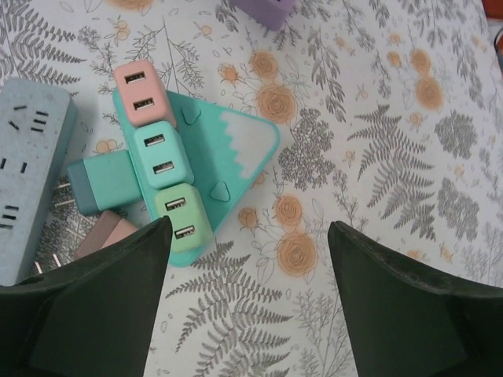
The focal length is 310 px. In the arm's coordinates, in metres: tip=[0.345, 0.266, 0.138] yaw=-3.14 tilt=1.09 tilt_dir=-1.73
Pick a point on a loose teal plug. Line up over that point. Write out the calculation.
Loose teal plug: pixel (102, 184)
Going straight down, the gripper lands at: (215, 235)
Offset right in the image ≈ -0.084 m
Offset up in the image ≈ 0.036 m
Image right, in the arm's axes = (cos(yaw), sin(yaw)) = (cos(-3.14), sin(-3.14)) = (-1.000, -0.002)
Image up, in the arm's axes = (-sin(yaw), cos(yaw)) = (0.002, -1.000)
Move = offset right × image right + offset up × image up = -0.084 × (-1.000, -0.002) + 0.036 × (0.002, -1.000) = (0.084, -0.036) m
New position = tip + move = (0.345, 0.266) + (0.084, -0.036) = (0.429, 0.230) m
Length of the move = √(0.084² + (-0.036)²) = 0.091 m
Already lined up (within 0.02 m)? 0.091 ≥ 0.02, so no
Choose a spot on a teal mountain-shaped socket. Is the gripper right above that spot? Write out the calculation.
Teal mountain-shaped socket: pixel (232, 144)
Going straight down, the gripper lands at: (215, 235)
Offset right in the image ≈ 0.009 m
Offset up in the image ≈ 0.070 m
Image right, in the arm's axes = (cos(yaw), sin(yaw)) = (cos(-3.14), sin(-3.14)) = (-1.000, -0.002)
Image up, in the arm's axes = (-sin(yaw), cos(yaw)) = (0.002, -1.000)
Move = offset right × image right + offset up × image up = 0.009 × (-1.000, -0.002) + 0.070 × (0.002, -1.000) = (-0.009, -0.070) m
New position = tip + move = (0.345, 0.266) + (-0.009, -0.070) = (0.336, 0.196) m
Length of the move = √((-0.009)² + (-0.070)²) = 0.071 m
Lined up (within 0.02 m)? 0.071 ≥ 0.02, so no
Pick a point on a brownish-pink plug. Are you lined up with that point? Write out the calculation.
Brownish-pink plug: pixel (106, 236)
Going straight down, the gripper lands at: (215, 235)
Offset right in the image ≈ -0.078 m
Offset up in the image ≈ -0.001 m
Image right, in the arm's axes = (cos(yaw), sin(yaw)) = (cos(-3.14), sin(-3.14)) = (-1.000, -0.002)
Image up, in the arm's axes = (-sin(yaw), cos(yaw)) = (0.002, -1.000)
Move = offset right × image right + offset up × image up = -0.078 × (-1.000, -0.002) + (-0.001) × (0.002, -1.000) = (0.078, 0.001) m
New position = tip + move = (0.345, 0.266) + (0.078, 0.001) = (0.423, 0.267) m
Length of the move = √(0.078² + 0.001²) = 0.078 m
Lined up (within 0.02 m)? 0.078 ≥ 0.02, so no
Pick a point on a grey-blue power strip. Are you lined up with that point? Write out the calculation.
Grey-blue power strip: pixel (27, 181)
Going straight down, the gripper lands at: (215, 235)
Offset right in the image ≈ -0.132 m
Offset up in the image ≈ 0.036 m
Image right, in the arm's axes = (cos(yaw), sin(yaw)) = (cos(-3.14), sin(-3.14)) = (-1.000, -0.002)
Image up, in the arm's axes = (-sin(yaw), cos(yaw)) = (0.002, -1.000)
Move = offset right × image right + offset up × image up = -0.132 × (-1.000, -0.002) + 0.036 × (0.002, -1.000) = (0.132, -0.036) m
New position = tip + move = (0.345, 0.266) + (0.132, -0.036) = (0.477, 0.230) m
Length of the move = √(0.132² + (-0.036)²) = 0.137 m
Lined up (within 0.02 m)? 0.137 ≥ 0.02, so no
